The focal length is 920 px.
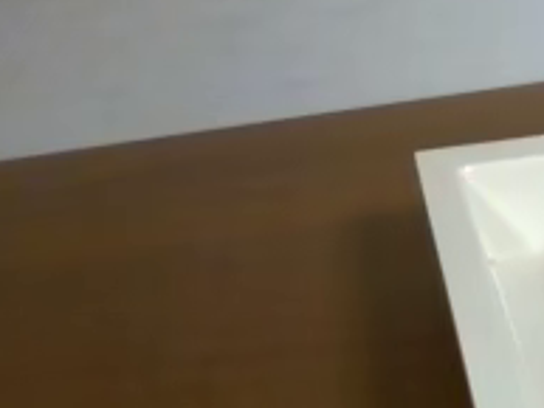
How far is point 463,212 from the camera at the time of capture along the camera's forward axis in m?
0.38

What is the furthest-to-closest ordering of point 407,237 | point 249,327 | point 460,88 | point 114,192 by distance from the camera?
point 460,88 → point 114,192 → point 407,237 → point 249,327

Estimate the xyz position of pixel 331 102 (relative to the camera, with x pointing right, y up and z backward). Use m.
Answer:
(0.039, 0.067, -0.612)

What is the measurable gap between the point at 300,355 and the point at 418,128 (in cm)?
22.4

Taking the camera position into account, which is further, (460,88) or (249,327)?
(460,88)

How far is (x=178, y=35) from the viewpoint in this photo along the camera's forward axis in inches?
23.48

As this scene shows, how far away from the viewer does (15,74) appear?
0.61 m

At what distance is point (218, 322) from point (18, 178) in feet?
0.80

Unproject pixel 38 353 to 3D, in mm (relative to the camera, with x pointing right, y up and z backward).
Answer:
(-109, -70, -424)

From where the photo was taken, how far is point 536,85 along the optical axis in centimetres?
59.3

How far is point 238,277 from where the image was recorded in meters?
0.46

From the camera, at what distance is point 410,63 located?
598 mm

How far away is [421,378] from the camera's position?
1.199 ft

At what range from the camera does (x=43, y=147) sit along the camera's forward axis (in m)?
0.64

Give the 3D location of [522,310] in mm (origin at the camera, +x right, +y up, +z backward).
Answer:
(107, -46, -390)

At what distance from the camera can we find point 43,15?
59.5 centimetres

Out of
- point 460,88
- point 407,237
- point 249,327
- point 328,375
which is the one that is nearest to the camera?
point 328,375

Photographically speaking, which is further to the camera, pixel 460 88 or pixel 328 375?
pixel 460 88

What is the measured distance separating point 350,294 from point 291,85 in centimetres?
22.0

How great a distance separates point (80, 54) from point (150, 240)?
0.17 m

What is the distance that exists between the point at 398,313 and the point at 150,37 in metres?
0.28

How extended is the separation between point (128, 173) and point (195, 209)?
0.270 ft

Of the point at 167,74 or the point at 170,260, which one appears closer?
the point at 170,260
